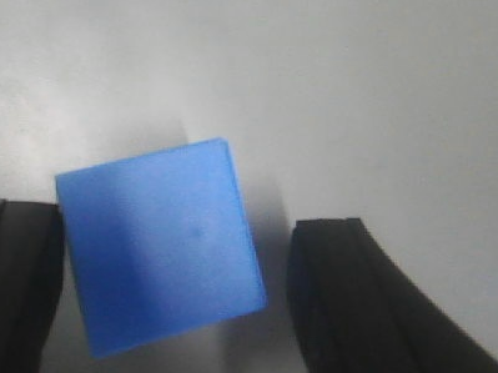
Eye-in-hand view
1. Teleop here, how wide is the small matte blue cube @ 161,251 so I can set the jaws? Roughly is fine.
0.04 m
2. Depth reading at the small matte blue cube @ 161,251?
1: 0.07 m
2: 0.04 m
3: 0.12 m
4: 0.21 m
3
